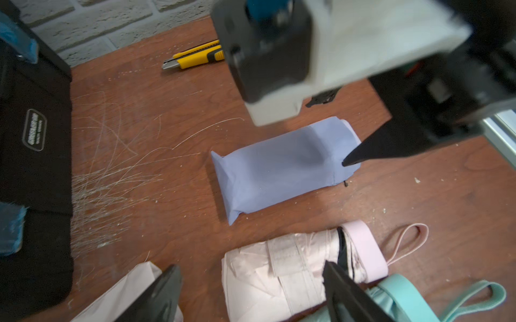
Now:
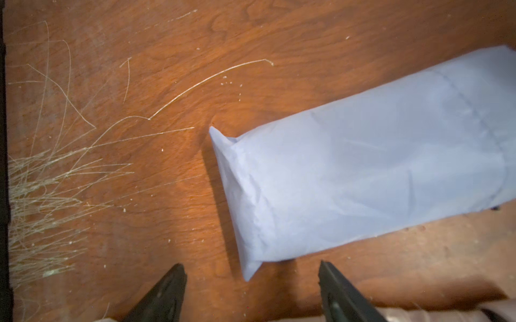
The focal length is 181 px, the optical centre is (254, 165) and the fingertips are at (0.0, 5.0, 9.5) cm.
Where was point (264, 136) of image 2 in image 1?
[239, 155]
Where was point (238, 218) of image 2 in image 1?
[226, 193]
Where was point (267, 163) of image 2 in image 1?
[240, 168]
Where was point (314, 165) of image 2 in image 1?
[261, 166]
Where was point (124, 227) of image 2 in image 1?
[156, 211]
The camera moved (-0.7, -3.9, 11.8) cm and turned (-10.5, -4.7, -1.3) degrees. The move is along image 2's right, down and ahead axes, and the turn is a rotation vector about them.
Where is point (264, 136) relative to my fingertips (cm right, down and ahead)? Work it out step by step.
Match in image 1: (239, 155)
Lens distortion: small, but non-square pixels can throw off triangulation
Depth ≈ 13.1 cm
Right of the camera = (x - centre x) × depth / focal length = (264 - 254) × 13.1 / 181 = 0.7 cm
Down from the camera = (y - centre y) × depth / focal length = (136 - 165) × 13.1 / 181 = -2.1 cm
From the fingertips = (right, down, depth) - fingertips = (0.7, -2.1, 13.1) - (0.0, 5.0, 9.5) = (0.7, -7.1, 3.6) cm
Between the fingers? no
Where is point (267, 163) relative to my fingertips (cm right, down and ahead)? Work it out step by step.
Match in image 1: (240, 168)
Lens distortion: small
With the camera's turn undone = (240, 168) rotated by (10.5, 4.7, 1.3) degrees = (255, 134)
Disparity in y = 134 - 163 = -29 px
Pixels from centre = 134 - 165 = -31 px
Depth = (focal length × move down - pixels from centre × move ahead) / disparity = (181 × (-3.9) - (-31) × 11.8) / (-29) = (-705.9 - (-365.8)) / (-29) = -340.1 / (-29) = 11.7 cm
Right of the camera = (x - centre x) × depth / focal length = (267 - 254) × 11.7 / 181 = 0.8 cm
Down from the camera = (y - centre y) × depth / focal length = (163 - 165) × 11.7 / 181 = -0.1 cm
From the fingertips = (right, down, depth) - fingertips = (0.8, -0.1, 11.7) - (0.0, 5.0, 9.5) = (0.8, -5.1, 2.2) cm
Between the fingers? no
